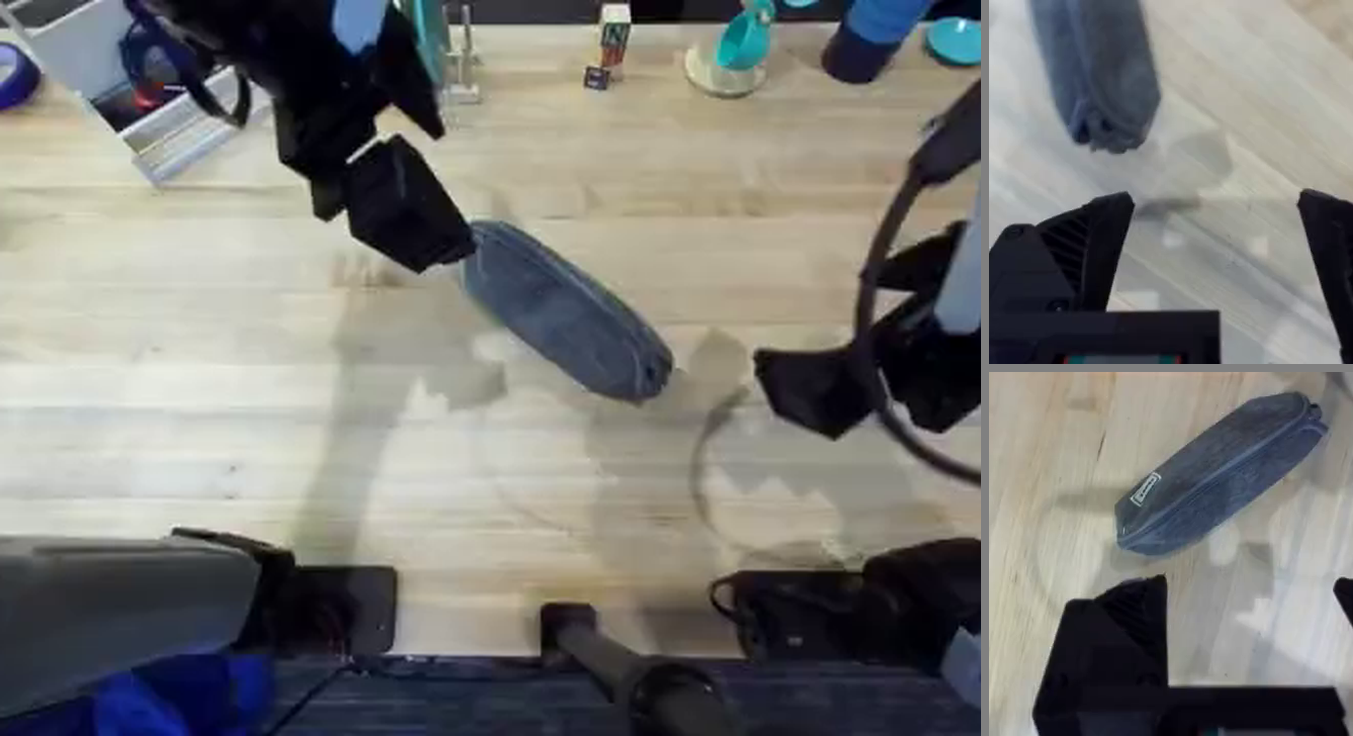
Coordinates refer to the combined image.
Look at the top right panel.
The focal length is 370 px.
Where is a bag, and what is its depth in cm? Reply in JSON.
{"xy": [1101, 74], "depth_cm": 27.6}
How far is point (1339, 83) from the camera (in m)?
0.369
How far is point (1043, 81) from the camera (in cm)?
33.0
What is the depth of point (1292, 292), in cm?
36.0
